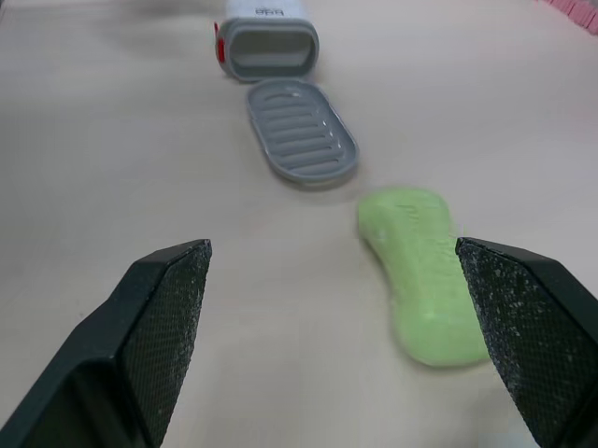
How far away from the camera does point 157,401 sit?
6.7 centimetres

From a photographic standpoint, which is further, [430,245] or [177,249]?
[430,245]

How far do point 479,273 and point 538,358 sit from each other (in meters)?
0.027

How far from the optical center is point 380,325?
15.4cm

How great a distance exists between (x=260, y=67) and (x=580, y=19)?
329 mm

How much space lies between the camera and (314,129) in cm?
22.7

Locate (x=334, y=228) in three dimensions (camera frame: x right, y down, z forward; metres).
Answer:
(0.017, 0.002, 0.190)

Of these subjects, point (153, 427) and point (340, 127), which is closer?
point (153, 427)

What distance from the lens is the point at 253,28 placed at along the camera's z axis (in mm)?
234

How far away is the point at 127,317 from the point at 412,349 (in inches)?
4.22

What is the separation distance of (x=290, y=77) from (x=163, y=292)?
0.230 metres

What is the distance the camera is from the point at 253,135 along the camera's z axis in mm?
230

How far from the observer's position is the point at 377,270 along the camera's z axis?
0.174 metres

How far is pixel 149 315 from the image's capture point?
2.51 inches

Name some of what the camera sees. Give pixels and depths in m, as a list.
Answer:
- green soap bar [420,274]: 0.149 m

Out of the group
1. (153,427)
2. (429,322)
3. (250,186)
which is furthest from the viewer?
(250,186)

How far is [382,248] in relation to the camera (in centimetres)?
16.2

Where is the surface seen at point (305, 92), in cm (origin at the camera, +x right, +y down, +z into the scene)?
(0.3, -8.9, 24.5)
